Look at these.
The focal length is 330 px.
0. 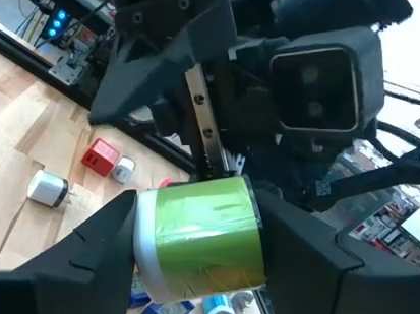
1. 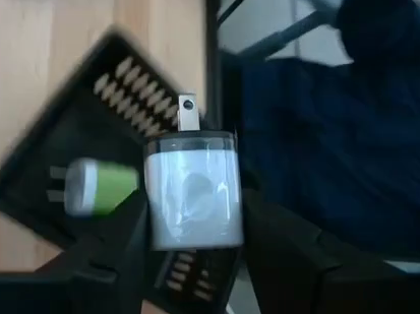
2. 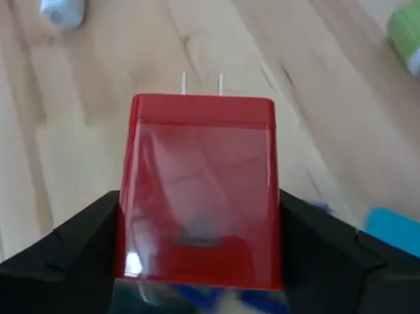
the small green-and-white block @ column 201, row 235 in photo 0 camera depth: 0.086 m
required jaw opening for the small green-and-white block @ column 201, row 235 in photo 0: 0.034 m
